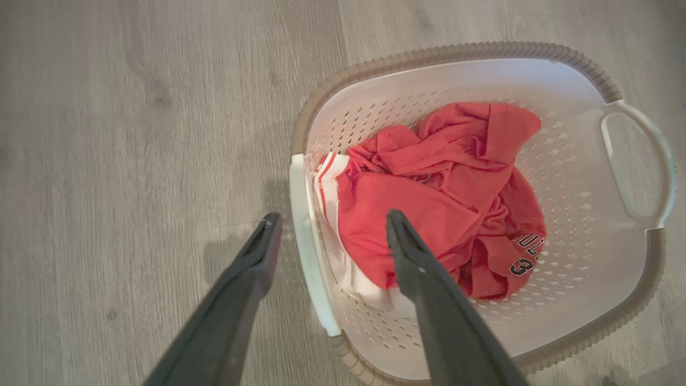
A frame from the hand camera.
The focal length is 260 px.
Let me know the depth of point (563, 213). About 0.273m.
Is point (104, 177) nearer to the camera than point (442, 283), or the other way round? Point (442, 283).
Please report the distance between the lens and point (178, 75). About 0.332m.
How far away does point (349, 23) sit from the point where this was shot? About 0.373m.
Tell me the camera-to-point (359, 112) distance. About 0.237m.
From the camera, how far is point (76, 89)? About 0.314m.
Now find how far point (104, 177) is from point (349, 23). About 0.375m.
